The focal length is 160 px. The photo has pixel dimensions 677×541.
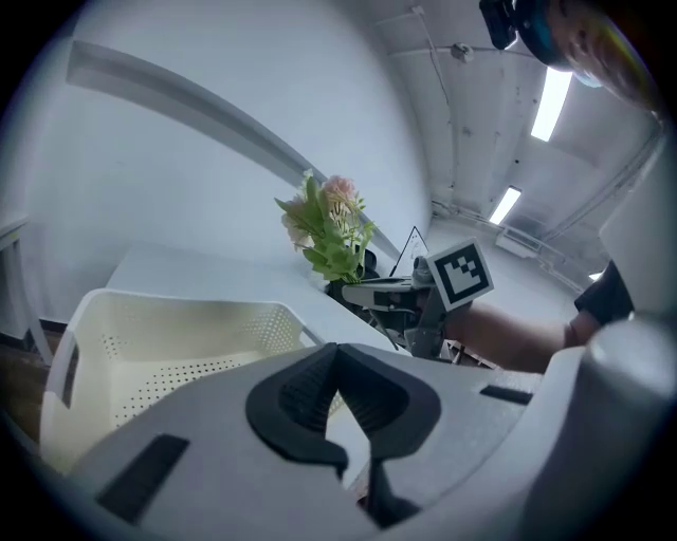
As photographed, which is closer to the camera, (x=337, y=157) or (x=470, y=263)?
(x=470, y=263)

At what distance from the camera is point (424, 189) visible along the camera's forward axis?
8.781 ft

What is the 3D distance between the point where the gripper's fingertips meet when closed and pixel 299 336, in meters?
0.244

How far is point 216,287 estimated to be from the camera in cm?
49.3

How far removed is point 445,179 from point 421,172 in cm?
58.3

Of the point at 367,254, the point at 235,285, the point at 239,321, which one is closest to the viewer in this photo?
the point at 239,321

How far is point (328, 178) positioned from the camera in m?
1.062

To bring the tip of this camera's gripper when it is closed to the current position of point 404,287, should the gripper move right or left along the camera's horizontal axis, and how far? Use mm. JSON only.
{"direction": "right", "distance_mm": 74}

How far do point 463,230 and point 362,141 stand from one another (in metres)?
3.931

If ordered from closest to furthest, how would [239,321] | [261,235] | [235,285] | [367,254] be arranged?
1. [239,321]
2. [235,285]
3. [261,235]
4. [367,254]

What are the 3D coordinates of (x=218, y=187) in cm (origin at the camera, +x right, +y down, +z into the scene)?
(-65.8, -44.1, 68.8)

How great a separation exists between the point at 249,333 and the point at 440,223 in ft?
16.088

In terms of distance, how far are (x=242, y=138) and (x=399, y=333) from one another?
110.9 centimetres

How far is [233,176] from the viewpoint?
2.367 ft

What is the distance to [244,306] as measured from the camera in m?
0.284

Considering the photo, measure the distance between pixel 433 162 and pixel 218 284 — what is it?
3236 millimetres

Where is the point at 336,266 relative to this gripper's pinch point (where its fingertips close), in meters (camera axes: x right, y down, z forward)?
(-0.012, -0.056, 0.114)

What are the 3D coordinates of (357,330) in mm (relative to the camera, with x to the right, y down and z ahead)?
(81, 290, 717)

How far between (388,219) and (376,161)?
2.719 ft

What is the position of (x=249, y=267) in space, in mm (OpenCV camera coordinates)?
(-517, -4, 840)

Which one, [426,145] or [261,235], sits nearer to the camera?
[261,235]

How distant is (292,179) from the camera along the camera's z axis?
997 millimetres

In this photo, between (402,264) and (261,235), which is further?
(402,264)

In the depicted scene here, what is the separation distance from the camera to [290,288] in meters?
0.835

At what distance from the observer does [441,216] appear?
381.4cm

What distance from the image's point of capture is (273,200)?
3.186ft

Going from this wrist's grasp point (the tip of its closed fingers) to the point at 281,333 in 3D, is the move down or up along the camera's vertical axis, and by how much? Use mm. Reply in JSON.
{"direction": "down", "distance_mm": 96}
